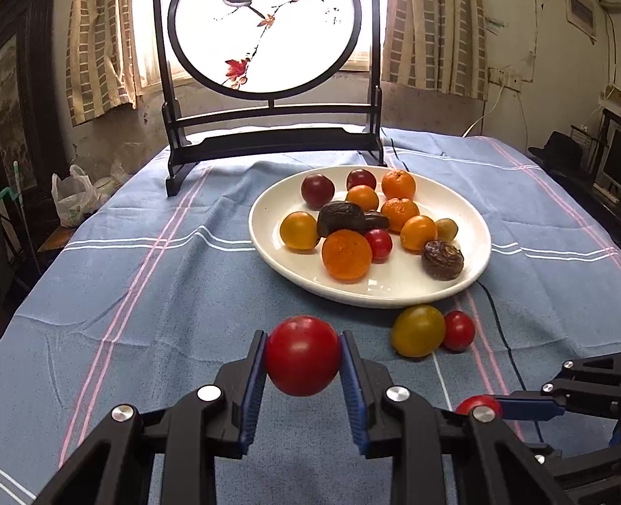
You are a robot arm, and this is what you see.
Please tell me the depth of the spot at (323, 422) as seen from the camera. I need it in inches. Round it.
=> ~6 inches
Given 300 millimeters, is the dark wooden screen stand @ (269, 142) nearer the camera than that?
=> No
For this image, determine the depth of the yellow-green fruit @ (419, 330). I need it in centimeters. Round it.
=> ~18 centimeters
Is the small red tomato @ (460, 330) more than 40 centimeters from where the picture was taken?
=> No
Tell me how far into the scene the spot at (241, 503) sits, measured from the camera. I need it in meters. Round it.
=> ~0.11 meters
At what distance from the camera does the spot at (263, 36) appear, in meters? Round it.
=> ~0.35 meters
